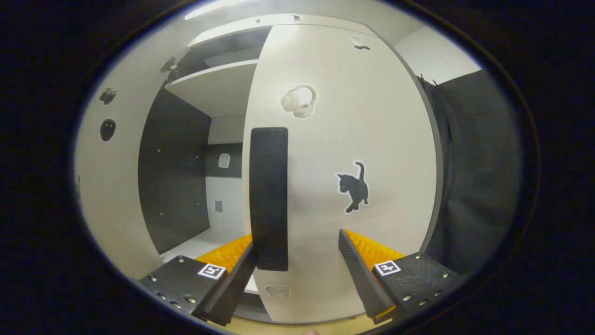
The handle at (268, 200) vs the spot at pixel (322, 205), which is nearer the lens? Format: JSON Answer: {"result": "handle at (268, 200)"}
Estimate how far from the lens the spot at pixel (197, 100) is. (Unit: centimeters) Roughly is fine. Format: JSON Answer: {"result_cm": 29}
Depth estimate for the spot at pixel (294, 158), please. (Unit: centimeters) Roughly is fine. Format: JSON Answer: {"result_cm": 14}
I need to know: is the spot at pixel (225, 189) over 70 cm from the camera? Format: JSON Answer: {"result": false}
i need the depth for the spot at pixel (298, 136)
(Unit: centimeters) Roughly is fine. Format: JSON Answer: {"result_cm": 14}
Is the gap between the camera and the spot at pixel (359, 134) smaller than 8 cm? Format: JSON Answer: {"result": false}
